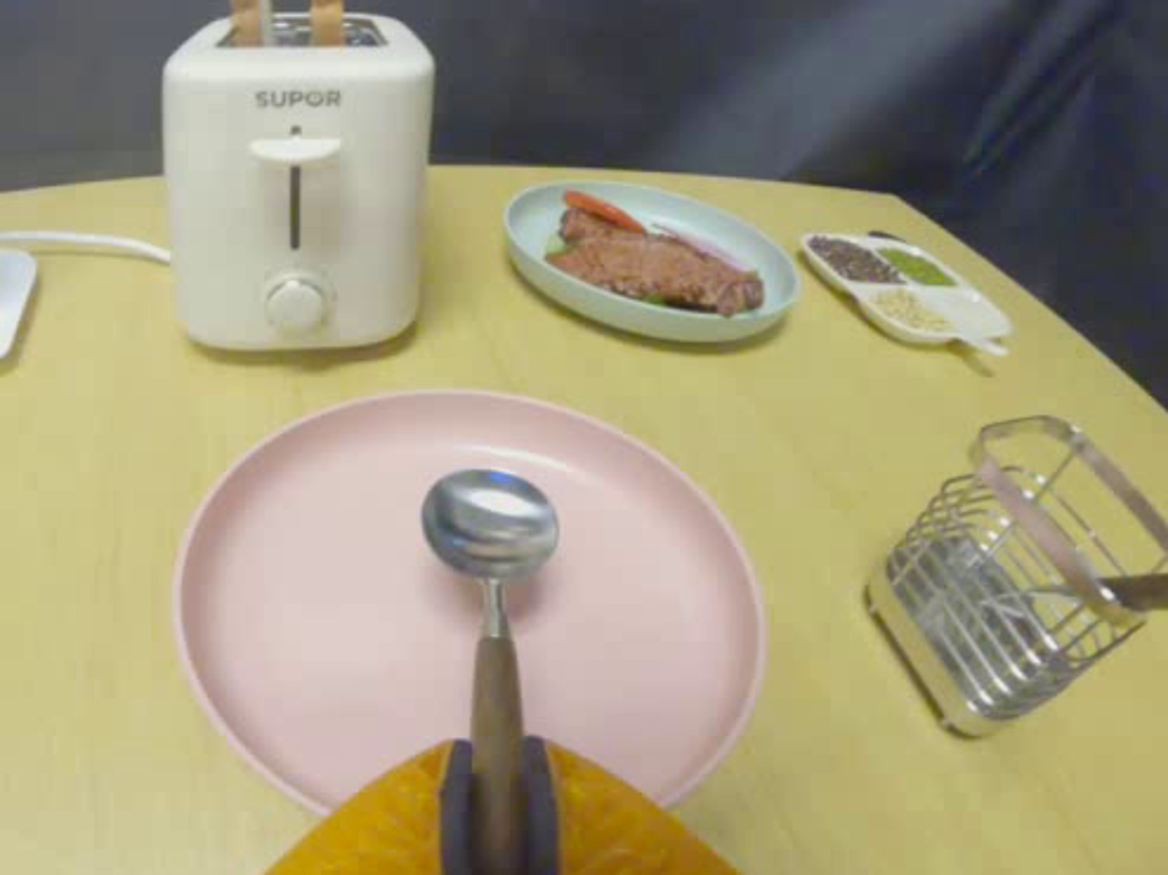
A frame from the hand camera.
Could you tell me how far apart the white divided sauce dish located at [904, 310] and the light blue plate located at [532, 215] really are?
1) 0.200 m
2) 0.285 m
2)
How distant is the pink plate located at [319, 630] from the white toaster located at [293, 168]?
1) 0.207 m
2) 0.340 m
1)
